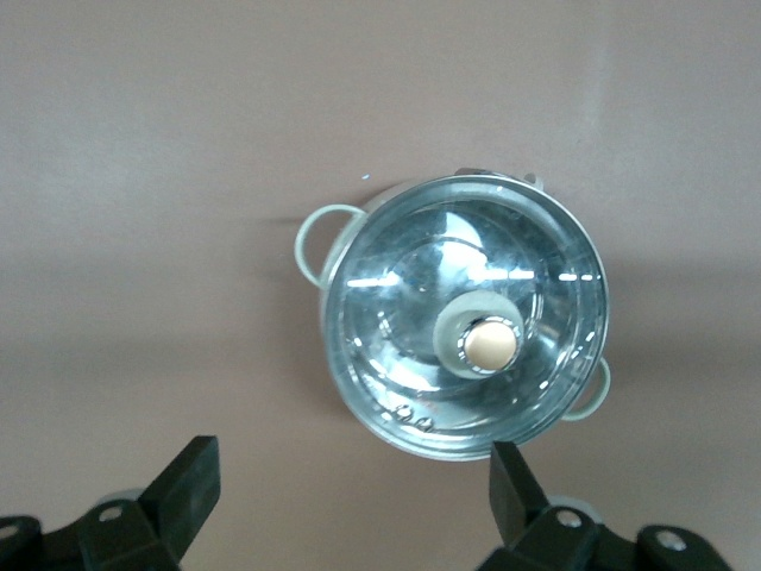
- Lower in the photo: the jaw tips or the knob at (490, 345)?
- the jaw tips
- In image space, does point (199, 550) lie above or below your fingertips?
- below
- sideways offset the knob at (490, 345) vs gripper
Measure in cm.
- right by 8.4 centimeters
